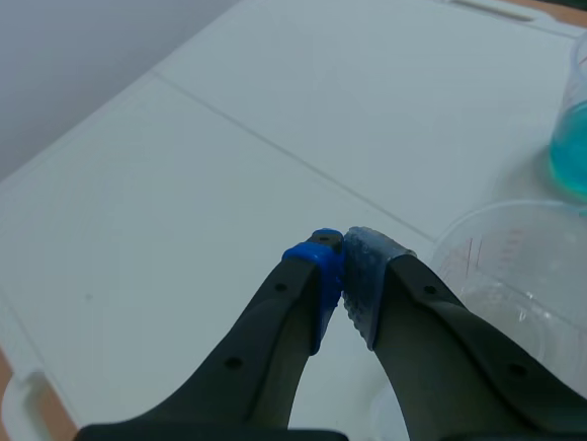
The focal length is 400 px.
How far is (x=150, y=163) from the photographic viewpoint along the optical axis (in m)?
0.387

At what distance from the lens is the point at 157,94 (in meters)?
0.445

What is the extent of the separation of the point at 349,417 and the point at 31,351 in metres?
0.241

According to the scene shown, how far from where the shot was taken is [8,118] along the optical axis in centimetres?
51.0

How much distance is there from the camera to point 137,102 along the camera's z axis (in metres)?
0.444

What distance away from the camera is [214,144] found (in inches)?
15.07

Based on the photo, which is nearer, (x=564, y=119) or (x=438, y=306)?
(x=438, y=306)

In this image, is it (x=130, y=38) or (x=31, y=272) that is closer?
(x=31, y=272)

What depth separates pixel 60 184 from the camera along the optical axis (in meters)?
0.398

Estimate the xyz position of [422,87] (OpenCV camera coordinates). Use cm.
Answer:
(11.9, -12.2, 36.6)

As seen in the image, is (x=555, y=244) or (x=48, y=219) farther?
(x=48, y=219)

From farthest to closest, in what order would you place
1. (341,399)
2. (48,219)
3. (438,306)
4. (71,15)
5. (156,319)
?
(71,15) → (48,219) → (156,319) → (341,399) → (438,306)

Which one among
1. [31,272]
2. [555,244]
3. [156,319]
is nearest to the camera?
[555,244]

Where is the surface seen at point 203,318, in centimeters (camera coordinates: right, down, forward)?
(-6.4, 7.1, 28.6)

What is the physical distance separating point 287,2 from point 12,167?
417mm

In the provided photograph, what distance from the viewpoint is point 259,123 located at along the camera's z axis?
385 mm

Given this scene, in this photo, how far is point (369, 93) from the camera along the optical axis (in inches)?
14.80

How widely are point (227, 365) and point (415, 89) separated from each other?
1.177ft

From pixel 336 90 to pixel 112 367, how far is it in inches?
11.99

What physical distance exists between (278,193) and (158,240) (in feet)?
0.353

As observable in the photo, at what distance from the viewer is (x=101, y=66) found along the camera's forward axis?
22.14 inches

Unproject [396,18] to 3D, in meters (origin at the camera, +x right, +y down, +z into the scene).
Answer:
(0.111, -0.217, 0.431)

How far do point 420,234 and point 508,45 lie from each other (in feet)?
0.745
